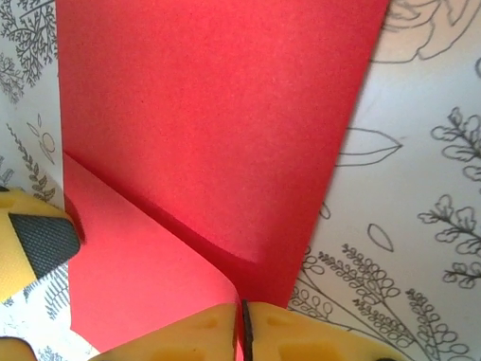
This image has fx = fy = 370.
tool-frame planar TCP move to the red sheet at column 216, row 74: Left by 1 cm / up by 6 cm
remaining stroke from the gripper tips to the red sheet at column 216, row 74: 2 cm
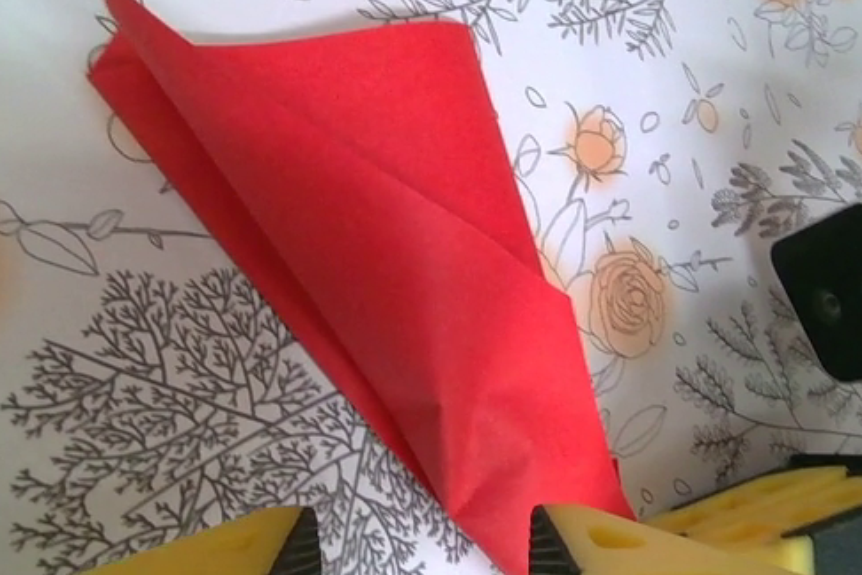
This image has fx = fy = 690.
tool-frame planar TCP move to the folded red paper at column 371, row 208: Left by 1 cm / up by 3 cm
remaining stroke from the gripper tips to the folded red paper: 4 cm
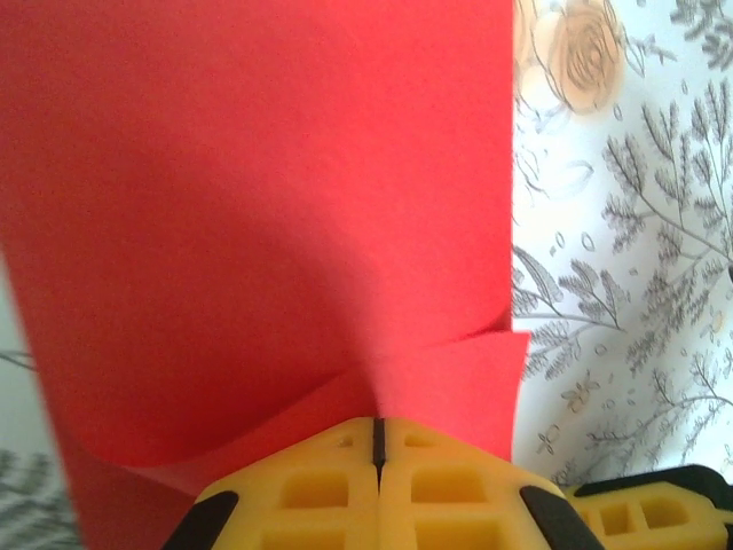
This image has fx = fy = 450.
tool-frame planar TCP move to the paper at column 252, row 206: Left by 2 cm / up by 5 cm
